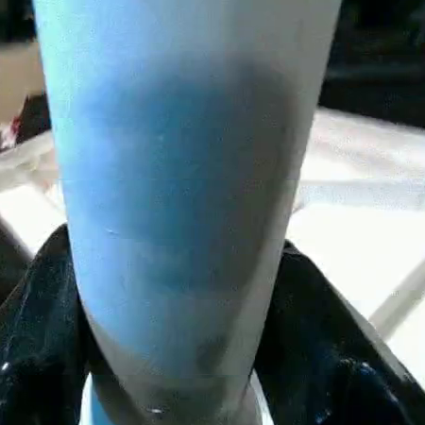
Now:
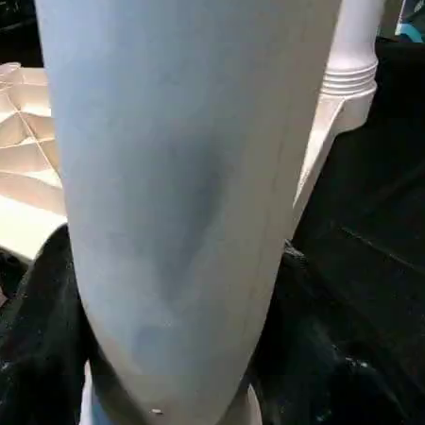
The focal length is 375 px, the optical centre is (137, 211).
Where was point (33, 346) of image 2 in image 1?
on the gripper
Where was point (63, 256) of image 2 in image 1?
on the gripper
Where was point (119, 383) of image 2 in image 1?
on the gripper
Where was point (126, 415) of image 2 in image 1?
on the gripper
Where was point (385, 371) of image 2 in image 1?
on the gripper
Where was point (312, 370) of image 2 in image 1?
on the gripper
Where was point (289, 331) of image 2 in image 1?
on the gripper
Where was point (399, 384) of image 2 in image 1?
on the gripper
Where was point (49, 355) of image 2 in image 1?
on the gripper
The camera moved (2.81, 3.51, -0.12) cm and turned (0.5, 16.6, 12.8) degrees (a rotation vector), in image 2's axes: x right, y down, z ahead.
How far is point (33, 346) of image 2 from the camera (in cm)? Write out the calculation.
In image 1: it moves with the camera, so can't triangulate
Estimated depth ≈ 5.9 cm
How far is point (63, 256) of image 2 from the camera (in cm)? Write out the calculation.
In image 1: it moves with the camera, so can't triangulate
Estimated depth ≈ 7.7 cm
